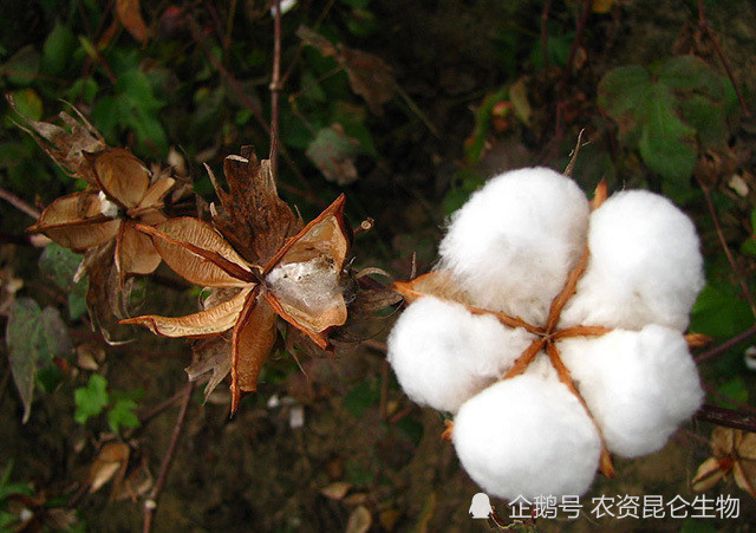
How far is the green leaf located at column 33, row 344 from me, looking through this camera? It's 30.5 cm away.
